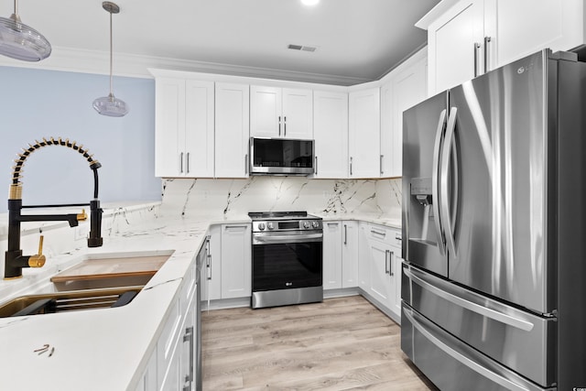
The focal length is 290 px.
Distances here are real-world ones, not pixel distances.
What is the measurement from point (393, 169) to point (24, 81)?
4.02m

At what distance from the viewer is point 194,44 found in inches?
118

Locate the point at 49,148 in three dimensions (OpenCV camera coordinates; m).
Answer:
(-2.66, -0.51, 3.19)

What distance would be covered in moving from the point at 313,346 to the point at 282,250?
101 centimetres

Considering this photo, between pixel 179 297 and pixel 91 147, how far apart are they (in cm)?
302

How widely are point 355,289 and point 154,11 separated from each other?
133 inches

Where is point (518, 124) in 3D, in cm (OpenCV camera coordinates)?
(93, -29, 120)

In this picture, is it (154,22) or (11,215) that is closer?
(11,215)

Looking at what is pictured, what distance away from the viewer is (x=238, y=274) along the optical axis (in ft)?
9.84

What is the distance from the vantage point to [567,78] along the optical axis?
3.74ft

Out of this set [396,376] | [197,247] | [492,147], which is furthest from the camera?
[396,376]

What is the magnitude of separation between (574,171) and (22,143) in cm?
445

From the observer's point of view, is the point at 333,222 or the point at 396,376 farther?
the point at 333,222

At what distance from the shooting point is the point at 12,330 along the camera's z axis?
2.12ft

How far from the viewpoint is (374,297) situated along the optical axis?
116 inches

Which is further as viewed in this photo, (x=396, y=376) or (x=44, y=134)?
(x=44, y=134)

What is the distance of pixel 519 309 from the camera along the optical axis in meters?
1.21

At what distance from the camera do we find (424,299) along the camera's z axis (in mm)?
1768

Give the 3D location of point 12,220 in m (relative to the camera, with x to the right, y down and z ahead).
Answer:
(-0.95, 0.08, 0.98)

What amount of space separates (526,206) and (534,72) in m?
0.53

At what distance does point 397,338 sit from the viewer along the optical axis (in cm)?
236

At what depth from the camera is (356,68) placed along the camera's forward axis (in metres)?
3.57

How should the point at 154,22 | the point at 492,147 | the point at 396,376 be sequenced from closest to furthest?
the point at 492,147
the point at 396,376
the point at 154,22
